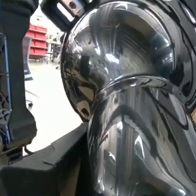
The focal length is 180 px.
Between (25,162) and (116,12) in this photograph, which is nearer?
(25,162)

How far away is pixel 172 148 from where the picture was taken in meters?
0.068

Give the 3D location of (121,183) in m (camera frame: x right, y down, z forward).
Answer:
(0.009, 0.032, 0.064)

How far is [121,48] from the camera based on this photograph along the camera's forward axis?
103mm

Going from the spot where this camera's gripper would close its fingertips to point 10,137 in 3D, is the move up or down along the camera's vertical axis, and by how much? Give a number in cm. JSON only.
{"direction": "down", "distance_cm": 6.2}

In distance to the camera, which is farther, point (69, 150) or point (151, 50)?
point (151, 50)

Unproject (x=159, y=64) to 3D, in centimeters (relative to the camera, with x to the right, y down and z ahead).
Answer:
(3.6, -1.9, 10.0)

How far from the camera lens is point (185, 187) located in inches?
2.28

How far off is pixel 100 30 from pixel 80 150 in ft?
0.229

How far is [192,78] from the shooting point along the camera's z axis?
0.342 feet

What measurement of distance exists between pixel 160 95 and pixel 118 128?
0.088ft

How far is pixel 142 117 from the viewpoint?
0.077m

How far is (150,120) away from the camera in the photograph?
0.076 m

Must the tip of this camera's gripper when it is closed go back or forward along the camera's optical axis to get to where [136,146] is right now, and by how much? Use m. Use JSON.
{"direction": "back", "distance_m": 0.036}

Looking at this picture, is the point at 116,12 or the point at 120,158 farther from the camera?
the point at 116,12

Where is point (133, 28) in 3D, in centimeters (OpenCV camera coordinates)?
(2.1, -4.0, 10.1)

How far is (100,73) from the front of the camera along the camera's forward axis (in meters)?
0.110

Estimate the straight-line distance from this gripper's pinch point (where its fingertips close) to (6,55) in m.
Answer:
0.350

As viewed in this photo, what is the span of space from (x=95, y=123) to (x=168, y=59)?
56 mm

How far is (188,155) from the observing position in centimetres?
6.6

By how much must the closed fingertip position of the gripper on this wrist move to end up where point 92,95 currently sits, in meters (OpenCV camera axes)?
(-0.030, -0.021, 0.010)

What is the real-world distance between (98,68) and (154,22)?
43 mm

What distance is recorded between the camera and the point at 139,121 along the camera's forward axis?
76 millimetres

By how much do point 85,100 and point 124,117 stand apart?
1.85 inches
